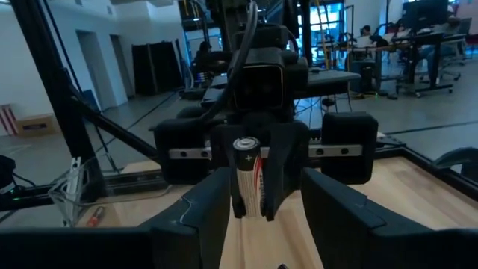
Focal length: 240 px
the sharp battery located at (248,159) aperture needed: 0.013 m.
the sharp battery located at (248,159) depth value: 0.124 m.
